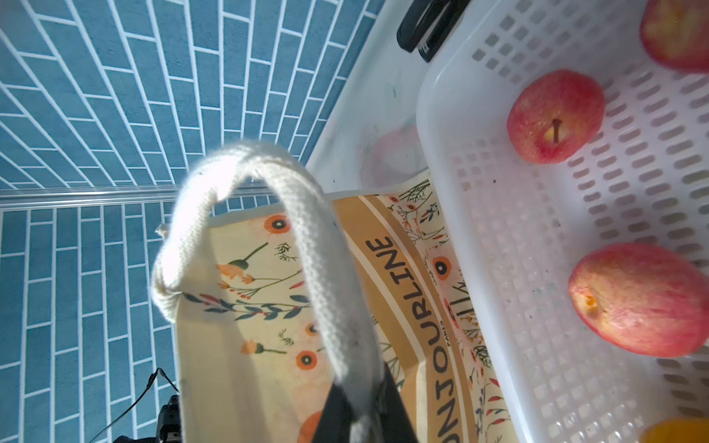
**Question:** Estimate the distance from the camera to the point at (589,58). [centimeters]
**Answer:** 17.2

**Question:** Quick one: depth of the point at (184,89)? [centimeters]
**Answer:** 45.0

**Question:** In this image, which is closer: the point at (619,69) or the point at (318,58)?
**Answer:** point at (619,69)

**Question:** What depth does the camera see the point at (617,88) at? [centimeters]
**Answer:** 17.2

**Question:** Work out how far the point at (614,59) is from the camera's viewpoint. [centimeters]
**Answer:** 16.9

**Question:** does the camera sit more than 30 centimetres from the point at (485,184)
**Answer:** Nope.

